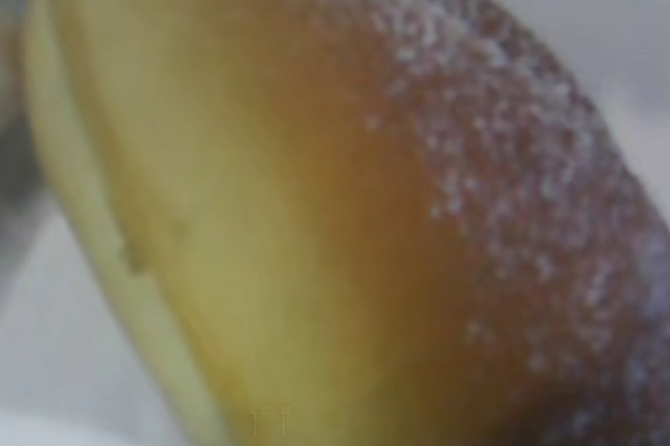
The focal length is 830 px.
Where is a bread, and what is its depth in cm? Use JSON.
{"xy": [401, 290], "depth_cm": 6.9}
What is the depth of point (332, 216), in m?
0.068
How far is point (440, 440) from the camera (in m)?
0.075
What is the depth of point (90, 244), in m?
0.074
